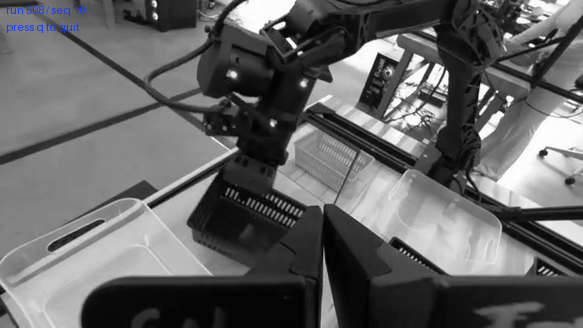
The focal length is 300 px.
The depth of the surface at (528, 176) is 8 feet.
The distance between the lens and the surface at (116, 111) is 7 feet.
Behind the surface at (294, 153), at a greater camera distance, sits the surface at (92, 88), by 5 feet.
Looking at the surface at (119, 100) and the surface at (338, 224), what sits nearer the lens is the surface at (338, 224).
